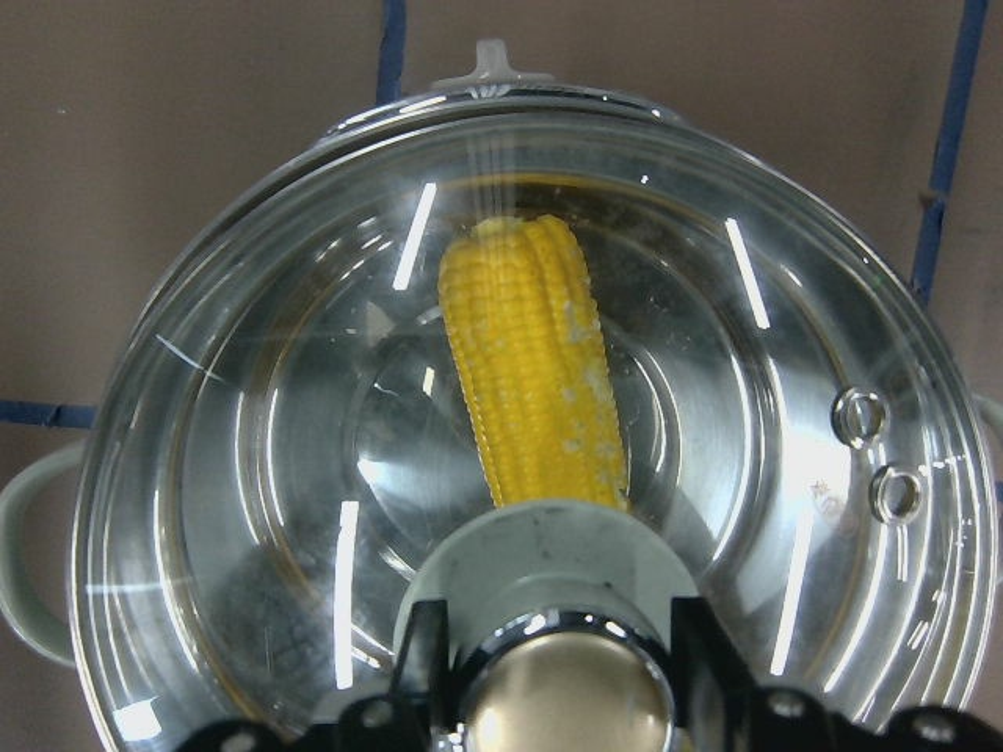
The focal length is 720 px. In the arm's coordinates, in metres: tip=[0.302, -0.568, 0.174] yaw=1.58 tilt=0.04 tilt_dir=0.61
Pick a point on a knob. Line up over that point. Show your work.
Knob: at (566, 699)
Going straight down, the gripper lands at: (559, 643)
Offset right in the picture ≈ -0.001 m
Offset up in the picture ≈ 0.002 m
Picture right, in the arm's axes = (cos(yaw), sin(yaw)) = (cos(1.58), sin(1.58)) = (-0.009, 1.000)
Picture up, in the arm's axes = (-sin(yaw), cos(yaw)) = (-1.000, -0.009)
Move = offset right × picture right + offset up × picture up = -0.001 × (-0.009, 1.000) + 0.002 × (-1.000, -0.009) = (-0.002, -0.001) m
Target = tip + move = (0.302, -0.568) + (-0.002, -0.001) = (0.300, -0.569) m
Distance to move = √((-0.002)² + (-0.001)²) = 0.002 m
Lined up to begin with (within 0.02 m)? 0.002 < 0.02, so yes
